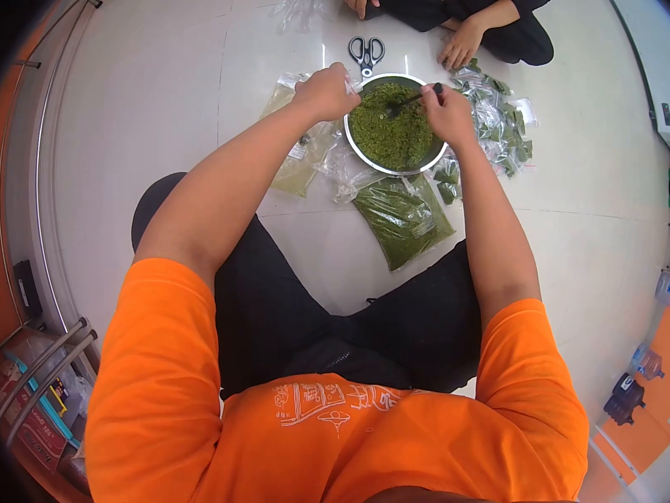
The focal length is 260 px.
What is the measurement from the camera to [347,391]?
242mm

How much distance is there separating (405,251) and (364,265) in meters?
0.11

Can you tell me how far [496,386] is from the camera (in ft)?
0.69

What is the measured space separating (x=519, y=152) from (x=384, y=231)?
467mm

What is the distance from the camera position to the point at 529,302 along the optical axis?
0.25 metres

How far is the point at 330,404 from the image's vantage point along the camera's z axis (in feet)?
0.70

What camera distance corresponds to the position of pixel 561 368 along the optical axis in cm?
17.2

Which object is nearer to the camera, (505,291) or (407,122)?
(505,291)

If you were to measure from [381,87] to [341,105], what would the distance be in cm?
23.2

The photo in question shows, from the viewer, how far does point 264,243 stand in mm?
367

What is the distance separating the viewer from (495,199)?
0.30 m

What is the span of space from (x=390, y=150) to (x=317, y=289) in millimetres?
373

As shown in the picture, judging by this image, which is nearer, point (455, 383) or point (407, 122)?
point (455, 383)

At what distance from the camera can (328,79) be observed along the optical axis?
0.32 metres

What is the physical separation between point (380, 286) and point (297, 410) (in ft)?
1.53

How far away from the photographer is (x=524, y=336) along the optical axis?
0.724 feet

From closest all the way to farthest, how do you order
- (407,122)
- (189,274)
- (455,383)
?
(189,274)
(455,383)
(407,122)

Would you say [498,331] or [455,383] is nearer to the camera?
[498,331]

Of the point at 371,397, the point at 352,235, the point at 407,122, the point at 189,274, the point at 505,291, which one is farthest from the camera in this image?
the point at 352,235

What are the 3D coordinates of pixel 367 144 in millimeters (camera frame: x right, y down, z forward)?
(66, -230, 522)

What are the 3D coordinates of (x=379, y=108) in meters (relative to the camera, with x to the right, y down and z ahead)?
(0.097, -0.338, 0.538)

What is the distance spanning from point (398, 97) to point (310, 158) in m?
0.25

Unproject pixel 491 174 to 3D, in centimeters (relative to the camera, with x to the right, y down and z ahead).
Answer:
(22.9, -11.8, 32.1)
